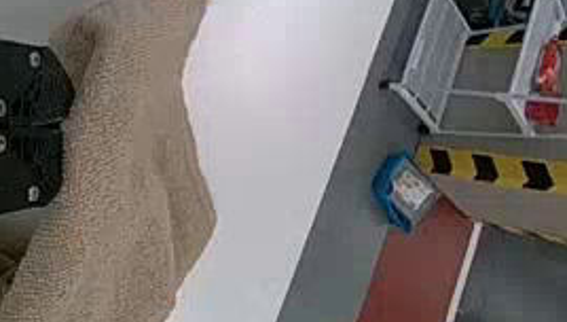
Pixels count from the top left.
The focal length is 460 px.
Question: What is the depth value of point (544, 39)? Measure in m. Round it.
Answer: 1.8

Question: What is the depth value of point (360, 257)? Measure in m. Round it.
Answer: 2.0

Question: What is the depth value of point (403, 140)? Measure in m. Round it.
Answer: 2.1

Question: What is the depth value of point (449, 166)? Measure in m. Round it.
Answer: 2.1

